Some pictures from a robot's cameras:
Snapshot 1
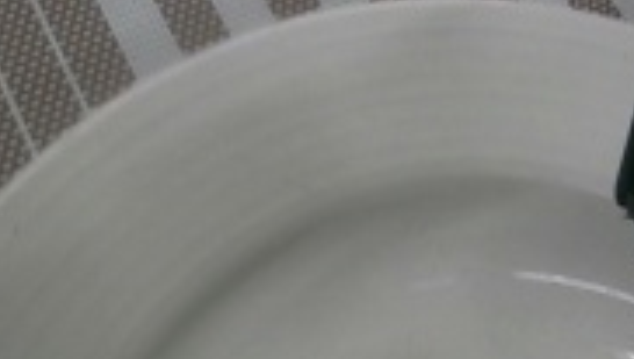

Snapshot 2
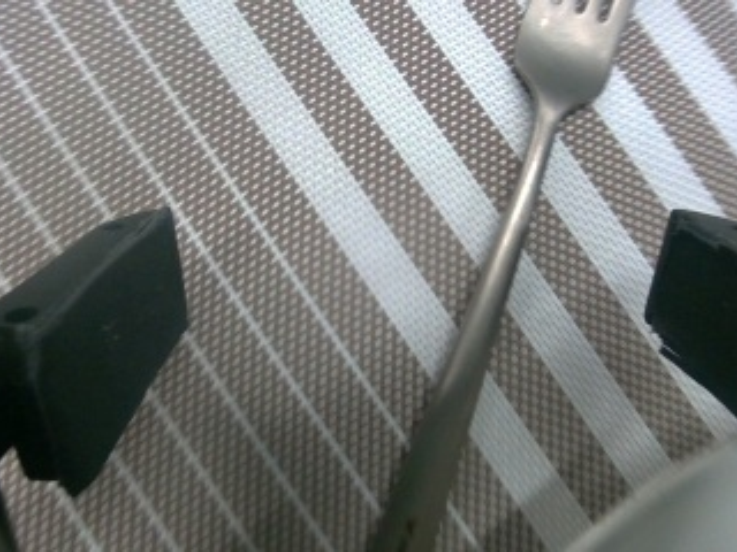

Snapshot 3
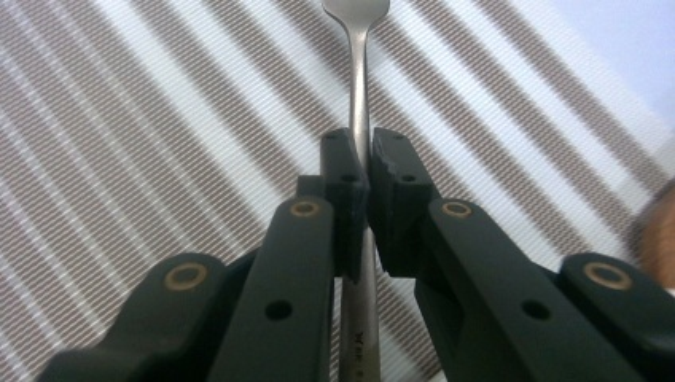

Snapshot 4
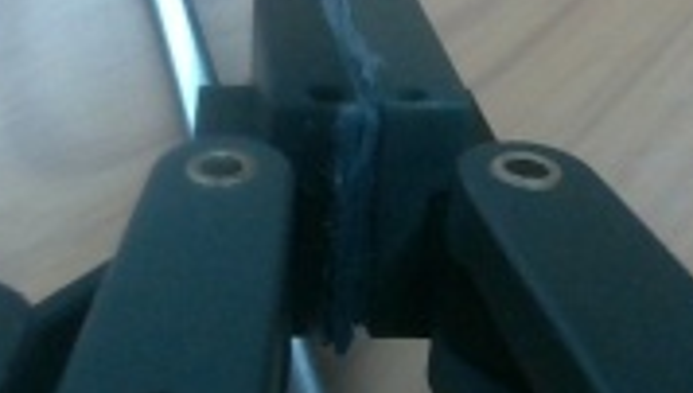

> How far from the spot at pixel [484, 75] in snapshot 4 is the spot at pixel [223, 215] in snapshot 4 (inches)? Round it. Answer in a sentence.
The distance is about 2 inches.
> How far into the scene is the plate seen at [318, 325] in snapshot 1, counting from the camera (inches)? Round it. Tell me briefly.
Looks like 5 inches.
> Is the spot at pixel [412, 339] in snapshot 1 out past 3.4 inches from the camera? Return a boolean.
true
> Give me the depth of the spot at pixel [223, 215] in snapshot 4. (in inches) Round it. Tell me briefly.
3 inches or so.
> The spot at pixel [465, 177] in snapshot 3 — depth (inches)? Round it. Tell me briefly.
Looks like 5 inches.
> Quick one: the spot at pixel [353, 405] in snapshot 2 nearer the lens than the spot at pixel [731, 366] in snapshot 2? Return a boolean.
false
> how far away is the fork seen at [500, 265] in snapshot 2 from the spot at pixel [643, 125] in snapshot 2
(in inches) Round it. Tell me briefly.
Best guess: 2 inches.
